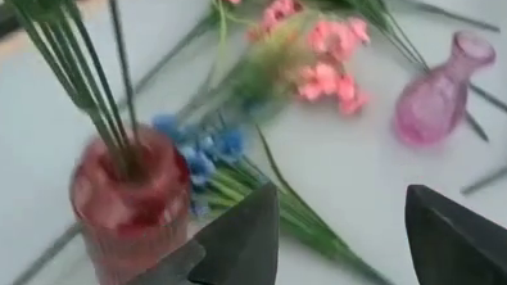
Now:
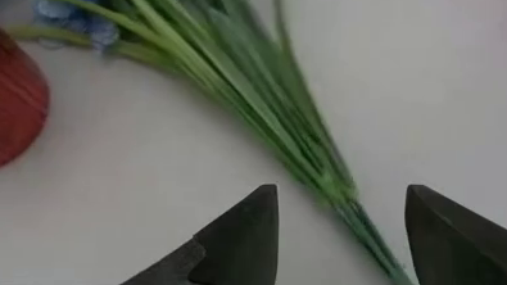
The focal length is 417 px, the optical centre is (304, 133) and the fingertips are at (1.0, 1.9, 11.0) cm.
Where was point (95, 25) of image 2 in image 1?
[200, 204]
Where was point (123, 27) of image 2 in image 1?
[211, 203]
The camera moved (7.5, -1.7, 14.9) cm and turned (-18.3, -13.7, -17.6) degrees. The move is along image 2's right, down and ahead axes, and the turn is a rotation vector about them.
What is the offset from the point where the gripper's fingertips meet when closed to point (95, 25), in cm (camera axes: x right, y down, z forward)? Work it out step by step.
Match in image 1: (200, 204)
Lens distortion: small
With the camera's turn undone = (200, 204) rotated by (18.3, 13.7, 17.6) degrees = (305, 52)
Disparity in x = 305 - 95 = 210 px
Pixels from centre = 305 - 304 = 1 px
Depth = (focal length × move right - pixels from centre × move ahead) / disparity = (417 × 7.5 - 1 × 14.9) / 210 = (3127.5 - 14.9) / 210 = 3112.6 / 210 = 14.8 cm
Right of the camera = (x - centre x) × depth / focal length = (95 - 304) × 14.8 / 417 = -7.4 cm
Down from the camera = (y - centre y) × depth / focal length = (25 - 133) × 14.8 / 417 = -3.8 cm
Offset = (right, down, depth) - fingertips = (-7.4, -3.8, 14.8) - (1.0, 1.9, 11.0) = (-8.4, -5.7, 3.8) cm
Between the fingers? no
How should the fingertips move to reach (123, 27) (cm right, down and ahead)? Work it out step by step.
Match in image 1: (211, 203)
Lens distortion: small
With the camera's turn undone = (211, 203) rotated by (18.3, 13.7, 17.6) degrees = (315, 54)
Disparity in x = 315 - 123 = 192 px
Pixels from centre = 315 - 304 = 11 px
Depth = (focal length × move right - pixels from centre × move ahead) / disparity = (417 × 7.5 - 11 × 14.9) / 192 = (3127.5 - 163.9) / 192 = 2963.6 / 192 = 15.4 cm
Right of the camera = (x - centre x) × depth / focal length = (123 - 304) × 15.4 / 417 = -6.7 cm
Down from the camera = (y - centre y) × depth / focal length = (27 - 133) × 15.4 / 417 = -3.9 cm
Offset = (right, down, depth) - fingertips = (-6.7, -3.9, 15.4) - (1.0, 1.9, 11.0) = (-7.7, -5.8, 4.4) cm
Between the fingers? no
